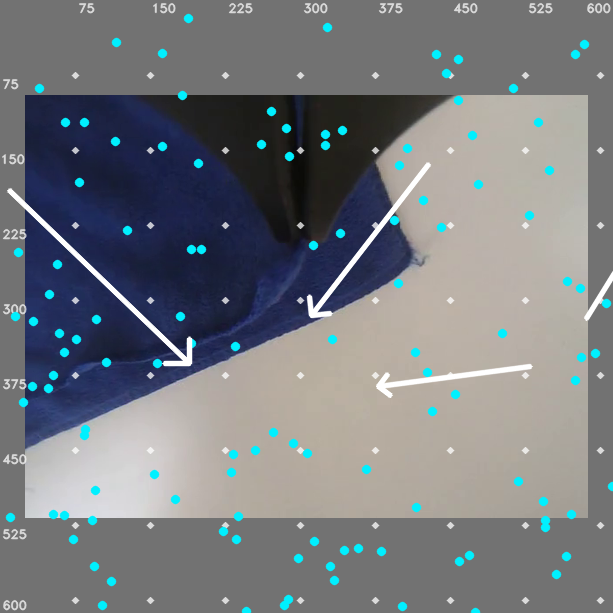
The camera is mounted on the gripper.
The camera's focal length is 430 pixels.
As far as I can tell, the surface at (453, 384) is two hundred fifty-one millimetres from the camera.
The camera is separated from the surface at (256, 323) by two hundred twenty-six millimetres.
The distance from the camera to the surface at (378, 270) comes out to two hundred sixteen millimetres.
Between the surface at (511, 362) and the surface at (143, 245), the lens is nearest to the surface at (143, 245).
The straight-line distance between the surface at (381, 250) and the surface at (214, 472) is one hundred sixty-nine millimetres.
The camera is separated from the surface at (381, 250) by two hundred twelve millimetres.
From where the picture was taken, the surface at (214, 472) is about two hundred seventy-one millimetres away.
